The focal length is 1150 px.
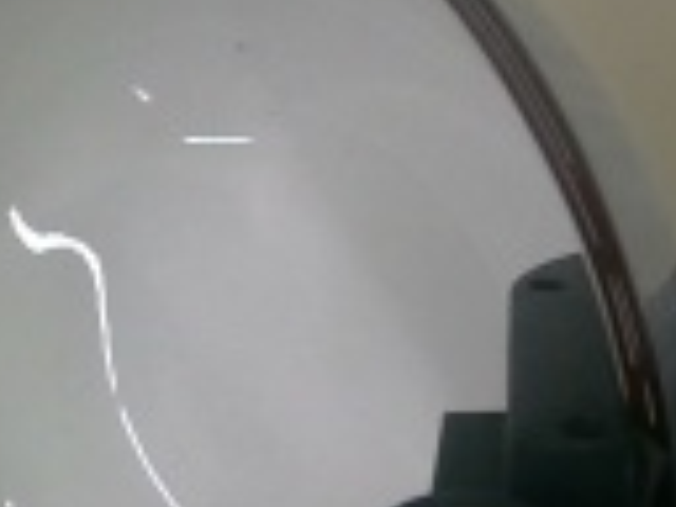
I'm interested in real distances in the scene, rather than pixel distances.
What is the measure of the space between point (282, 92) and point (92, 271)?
4.5cm

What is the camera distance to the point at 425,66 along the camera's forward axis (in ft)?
0.383

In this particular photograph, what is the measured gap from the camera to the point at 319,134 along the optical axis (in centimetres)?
13.5

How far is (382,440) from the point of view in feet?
0.503

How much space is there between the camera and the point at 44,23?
0.446 feet

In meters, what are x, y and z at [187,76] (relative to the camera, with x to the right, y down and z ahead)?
(-0.016, -0.020, 0.138)

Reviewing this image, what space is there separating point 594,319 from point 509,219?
3.8 cm

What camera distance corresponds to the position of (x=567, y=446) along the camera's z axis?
73 mm

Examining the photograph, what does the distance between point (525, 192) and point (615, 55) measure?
107 millimetres

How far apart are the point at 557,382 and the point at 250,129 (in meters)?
0.070

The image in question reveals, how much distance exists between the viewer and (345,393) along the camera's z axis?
153mm

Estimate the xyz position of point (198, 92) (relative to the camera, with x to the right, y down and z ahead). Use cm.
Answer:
(-1.5, -1.9, 14.0)

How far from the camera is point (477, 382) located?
0.141m

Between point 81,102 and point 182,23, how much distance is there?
0.022 meters

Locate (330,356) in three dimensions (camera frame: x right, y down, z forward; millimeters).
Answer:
(0, 13, 152)

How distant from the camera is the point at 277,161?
0.466 ft

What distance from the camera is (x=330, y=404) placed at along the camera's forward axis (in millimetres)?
155

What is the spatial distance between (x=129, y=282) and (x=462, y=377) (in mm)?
48
